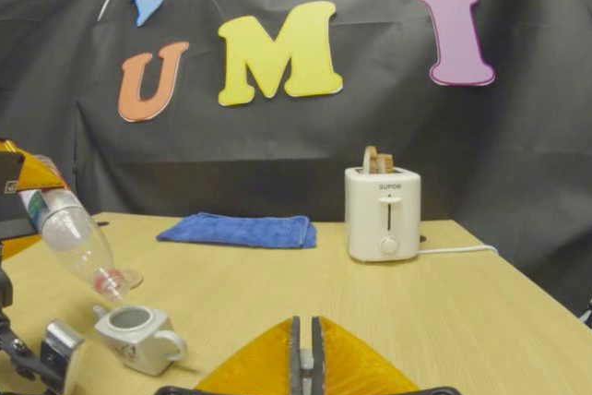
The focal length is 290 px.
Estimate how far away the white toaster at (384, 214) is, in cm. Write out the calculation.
Physical span ≈ 12.5 cm
Endpoints: (345, 214), (420, 214)
Span in the image = 420 - 345 = 75 px
Depth = focal length · physical span / span in the image = 290 · 12.5 / 75 = 48.3 cm
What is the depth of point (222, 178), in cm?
78.3
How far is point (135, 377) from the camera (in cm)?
17.4
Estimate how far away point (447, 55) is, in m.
0.53
